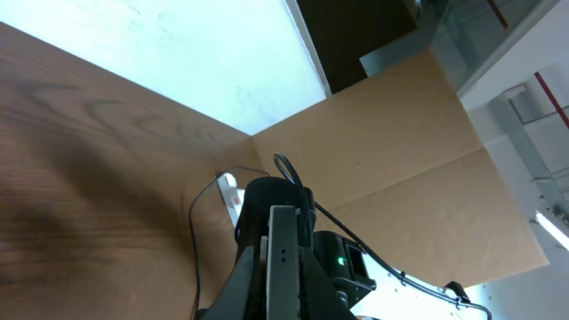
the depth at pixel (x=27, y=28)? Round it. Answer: Pixel (x=27, y=28) is at a depth of 42 centimetres.
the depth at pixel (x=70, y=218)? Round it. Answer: Pixel (x=70, y=218) is at a depth of 37 centimetres.
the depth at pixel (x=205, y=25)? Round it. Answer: Pixel (x=205, y=25) is at a depth of 55 centimetres.
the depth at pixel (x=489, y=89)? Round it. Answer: Pixel (x=489, y=89) is at a depth of 222 centimetres.
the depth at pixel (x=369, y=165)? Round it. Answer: Pixel (x=369, y=165) is at a depth of 105 centimetres.
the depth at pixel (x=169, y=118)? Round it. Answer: Pixel (x=169, y=118) is at a depth of 70 centimetres.
